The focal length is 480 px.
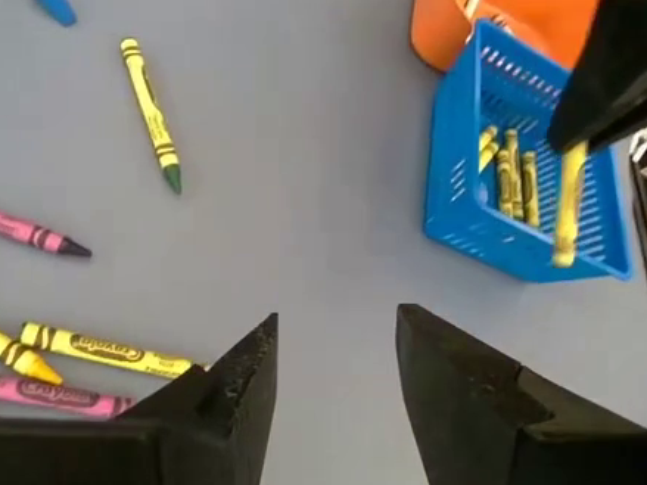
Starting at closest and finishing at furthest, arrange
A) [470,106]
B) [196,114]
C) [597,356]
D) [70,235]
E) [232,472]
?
[232,472]
[70,235]
[196,114]
[470,106]
[597,356]

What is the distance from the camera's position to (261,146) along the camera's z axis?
10.41 inches

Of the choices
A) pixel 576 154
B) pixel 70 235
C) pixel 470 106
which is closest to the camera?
pixel 70 235

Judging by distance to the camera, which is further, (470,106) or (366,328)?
(470,106)

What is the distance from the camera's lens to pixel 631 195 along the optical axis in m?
0.430

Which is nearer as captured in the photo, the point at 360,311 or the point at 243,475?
the point at 243,475

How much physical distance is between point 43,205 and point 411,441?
20.5 cm

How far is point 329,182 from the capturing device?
27.8 cm

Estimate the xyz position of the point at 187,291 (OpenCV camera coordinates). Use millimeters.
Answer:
(-62, 22, 213)

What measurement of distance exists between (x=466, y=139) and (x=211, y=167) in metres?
0.145

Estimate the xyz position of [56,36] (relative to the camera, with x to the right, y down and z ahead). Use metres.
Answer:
(-0.136, -0.105, 0.230)

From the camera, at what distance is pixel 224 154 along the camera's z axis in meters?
0.251

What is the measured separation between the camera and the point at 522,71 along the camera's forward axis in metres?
0.342

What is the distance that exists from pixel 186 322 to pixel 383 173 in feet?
0.512

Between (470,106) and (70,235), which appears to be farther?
(470,106)

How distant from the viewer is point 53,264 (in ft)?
0.623

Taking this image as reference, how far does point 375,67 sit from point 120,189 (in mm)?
202

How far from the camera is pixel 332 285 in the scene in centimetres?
25.2

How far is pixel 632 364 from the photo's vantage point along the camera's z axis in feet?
1.127

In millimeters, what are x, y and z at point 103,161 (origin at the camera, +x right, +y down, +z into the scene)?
(-104, -38, 218)

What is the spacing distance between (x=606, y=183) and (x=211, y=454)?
32.8 cm

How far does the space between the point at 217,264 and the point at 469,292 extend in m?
0.157

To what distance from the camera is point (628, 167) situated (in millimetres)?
445
